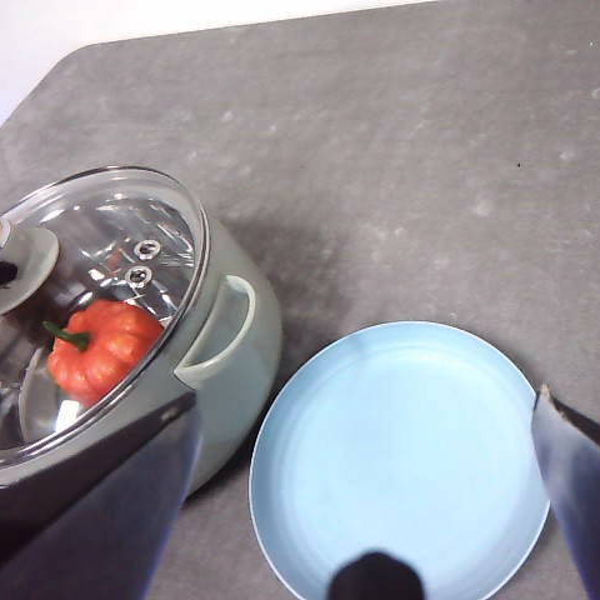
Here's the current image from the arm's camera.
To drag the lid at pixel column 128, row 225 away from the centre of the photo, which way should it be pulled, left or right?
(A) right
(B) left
(B)
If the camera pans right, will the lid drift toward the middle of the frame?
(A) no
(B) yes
(A)
